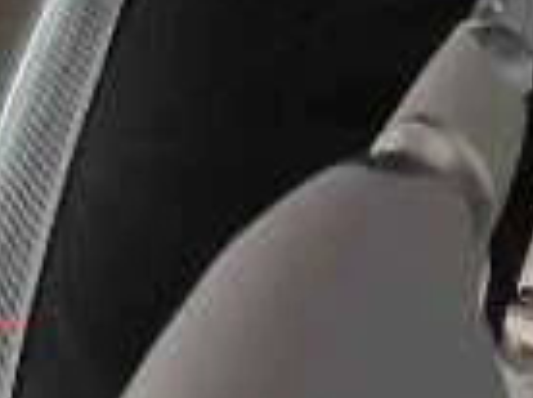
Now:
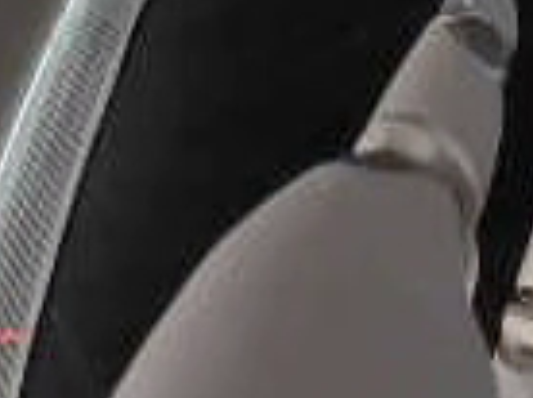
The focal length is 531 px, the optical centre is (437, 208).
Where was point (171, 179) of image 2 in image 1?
[162, 162]
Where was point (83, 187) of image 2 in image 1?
[74, 171]
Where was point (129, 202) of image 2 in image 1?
[120, 186]
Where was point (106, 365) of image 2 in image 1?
[100, 351]
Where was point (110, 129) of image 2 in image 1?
[100, 111]
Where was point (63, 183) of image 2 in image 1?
[55, 167]
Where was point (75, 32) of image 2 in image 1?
[62, 14]
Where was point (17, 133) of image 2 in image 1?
[7, 119]
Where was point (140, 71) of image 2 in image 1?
[130, 51]
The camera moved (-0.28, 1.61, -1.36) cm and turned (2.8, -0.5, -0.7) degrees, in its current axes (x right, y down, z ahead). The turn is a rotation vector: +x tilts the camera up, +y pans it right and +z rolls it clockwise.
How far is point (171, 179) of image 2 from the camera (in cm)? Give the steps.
Match in image 1: (162, 162)
Lens distortion: too large to triangulate
Estimated depth ≈ 110.9 cm
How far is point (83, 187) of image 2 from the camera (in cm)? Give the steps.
Match in image 1: (74, 171)
Lens distortion: too large to triangulate
Estimated depth ≈ 140.3 cm
